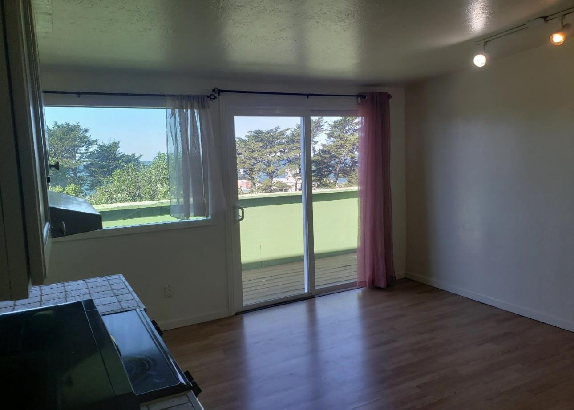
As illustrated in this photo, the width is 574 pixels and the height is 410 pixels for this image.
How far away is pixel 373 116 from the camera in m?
4.18

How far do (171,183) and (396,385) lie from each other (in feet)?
7.71

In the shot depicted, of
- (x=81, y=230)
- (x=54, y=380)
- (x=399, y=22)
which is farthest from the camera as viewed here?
(x=399, y=22)

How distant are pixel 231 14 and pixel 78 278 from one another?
2.42 meters

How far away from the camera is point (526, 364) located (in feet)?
8.80

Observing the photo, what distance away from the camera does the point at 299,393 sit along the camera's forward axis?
8.12 feet

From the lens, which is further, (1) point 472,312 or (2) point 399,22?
(1) point 472,312

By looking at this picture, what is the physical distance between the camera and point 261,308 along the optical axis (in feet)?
12.9

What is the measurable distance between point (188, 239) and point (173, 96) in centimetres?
126

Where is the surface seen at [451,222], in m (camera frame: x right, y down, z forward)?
(1.73, 0.18, 4.09)

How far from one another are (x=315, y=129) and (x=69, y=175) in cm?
234

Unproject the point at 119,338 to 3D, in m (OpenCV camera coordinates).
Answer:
(-0.58, 0.47, 1.36)

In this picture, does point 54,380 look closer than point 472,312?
Yes

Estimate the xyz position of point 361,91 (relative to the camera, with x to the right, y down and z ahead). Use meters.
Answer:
(0.81, -1.24, 4.24)

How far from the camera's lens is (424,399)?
7.72 ft

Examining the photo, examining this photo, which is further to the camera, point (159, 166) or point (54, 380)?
point (159, 166)

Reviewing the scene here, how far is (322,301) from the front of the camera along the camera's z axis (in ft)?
13.4

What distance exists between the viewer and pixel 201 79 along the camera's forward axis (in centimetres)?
349

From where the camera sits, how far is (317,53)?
2.80 metres

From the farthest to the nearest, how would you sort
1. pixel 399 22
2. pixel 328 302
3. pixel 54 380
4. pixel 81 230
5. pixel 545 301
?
1. pixel 328 302
2. pixel 545 301
3. pixel 399 22
4. pixel 81 230
5. pixel 54 380

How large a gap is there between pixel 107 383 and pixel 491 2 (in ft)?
7.79

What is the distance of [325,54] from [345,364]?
2.26m

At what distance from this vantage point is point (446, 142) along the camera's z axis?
4051 mm
